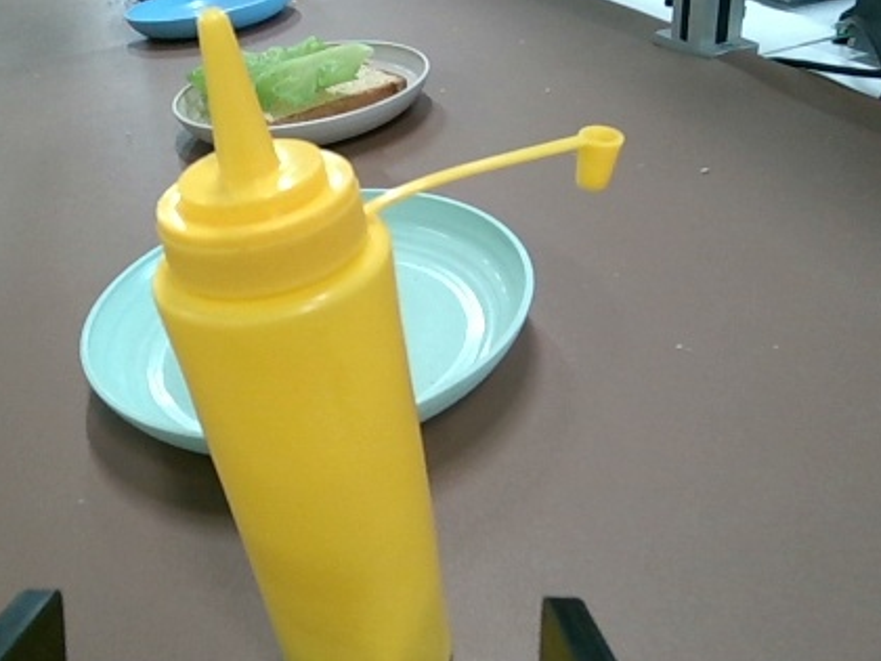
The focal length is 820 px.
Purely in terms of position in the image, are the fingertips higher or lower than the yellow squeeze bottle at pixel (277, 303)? Lower.
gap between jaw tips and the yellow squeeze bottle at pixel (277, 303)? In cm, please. 7 cm.
